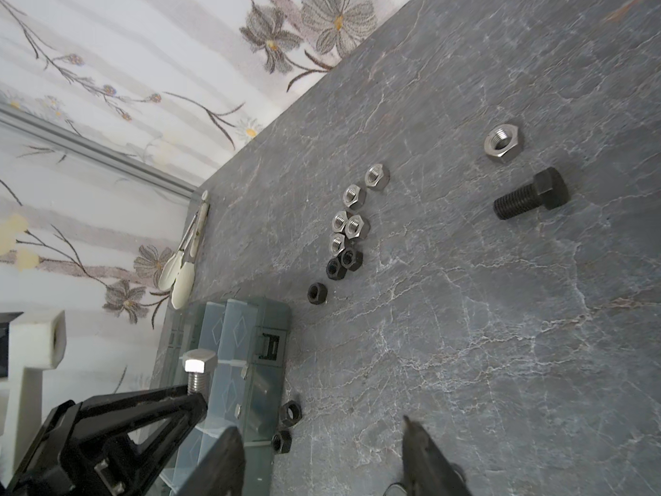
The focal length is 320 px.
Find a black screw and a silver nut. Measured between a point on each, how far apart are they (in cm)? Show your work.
Black screw: pixel (546, 192), depth ~ 20.1 cm
Silver nut: pixel (505, 141), depth ~ 24.9 cm
Difference across the image ~ 4.6 cm
Depth difference = 24.9 - 20.1 = 4.8 cm
Distance = sqrt(difference across the image**2 + depth difference**2) = sqrt(4.6**2 + 4.8**2) = 6.6 cm
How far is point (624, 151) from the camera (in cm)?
19.6
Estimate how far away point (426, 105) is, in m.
0.325
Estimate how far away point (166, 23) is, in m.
0.491
